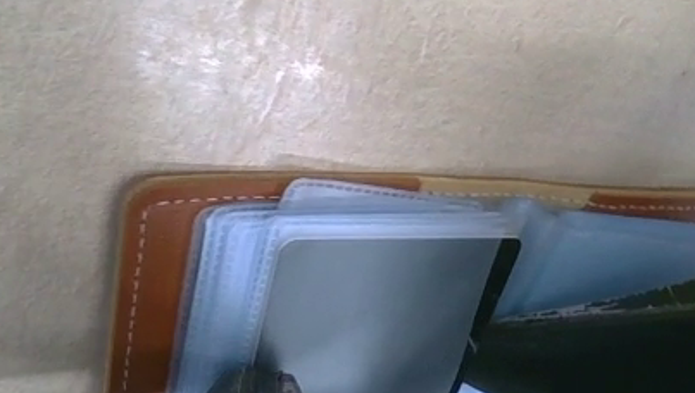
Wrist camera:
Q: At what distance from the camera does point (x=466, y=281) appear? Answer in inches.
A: 6.3 in or so.
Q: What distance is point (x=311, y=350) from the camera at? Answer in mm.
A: I'd estimate 152 mm.
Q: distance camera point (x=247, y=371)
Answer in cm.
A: Point (x=247, y=371) sits about 13.4 cm away.
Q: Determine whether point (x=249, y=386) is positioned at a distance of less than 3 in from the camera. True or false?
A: false
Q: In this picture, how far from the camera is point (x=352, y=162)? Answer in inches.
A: It's 5.5 in away.
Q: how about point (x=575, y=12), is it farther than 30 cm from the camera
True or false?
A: false
